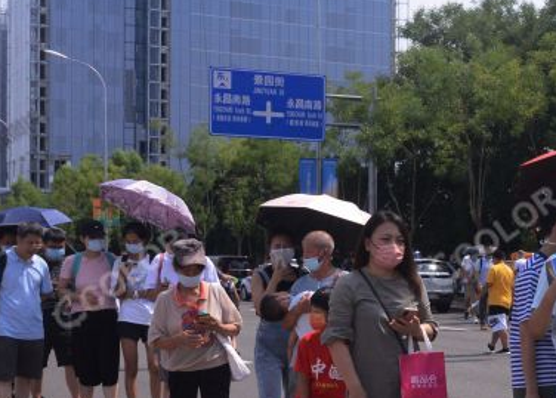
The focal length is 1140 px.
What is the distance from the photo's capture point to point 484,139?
39.6 m

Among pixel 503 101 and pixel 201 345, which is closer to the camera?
pixel 201 345

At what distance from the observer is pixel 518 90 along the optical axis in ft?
122

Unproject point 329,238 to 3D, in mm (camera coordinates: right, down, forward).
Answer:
(334, 261, 7498)

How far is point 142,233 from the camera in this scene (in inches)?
427

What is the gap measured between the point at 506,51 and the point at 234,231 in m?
20.8

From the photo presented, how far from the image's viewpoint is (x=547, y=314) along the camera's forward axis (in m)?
5.15

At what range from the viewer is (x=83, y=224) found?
1090cm

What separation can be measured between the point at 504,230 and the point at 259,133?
56.4ft

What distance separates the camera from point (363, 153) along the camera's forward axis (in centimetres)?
4544

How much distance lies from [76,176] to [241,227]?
1835 cm

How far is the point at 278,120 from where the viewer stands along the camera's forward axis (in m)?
28.9

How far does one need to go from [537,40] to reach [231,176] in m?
20.0

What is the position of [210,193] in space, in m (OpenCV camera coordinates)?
(-3.48, -0.29, 59.91)

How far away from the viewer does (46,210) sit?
18.3m

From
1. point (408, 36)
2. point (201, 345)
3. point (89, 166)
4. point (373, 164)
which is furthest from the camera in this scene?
point (89, 166)

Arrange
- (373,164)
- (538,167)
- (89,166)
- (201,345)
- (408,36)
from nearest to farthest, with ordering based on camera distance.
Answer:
(538,167), (201,345), (373,164), (408,36), (89,166)

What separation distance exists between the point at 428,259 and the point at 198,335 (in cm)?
2886

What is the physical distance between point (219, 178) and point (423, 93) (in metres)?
20.5

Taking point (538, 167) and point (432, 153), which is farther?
point (432, 153)

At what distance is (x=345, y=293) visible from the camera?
5806 millimetres

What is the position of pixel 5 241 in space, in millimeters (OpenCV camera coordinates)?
(-2651, 424, 11333)

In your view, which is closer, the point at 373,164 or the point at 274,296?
the point at 274,296
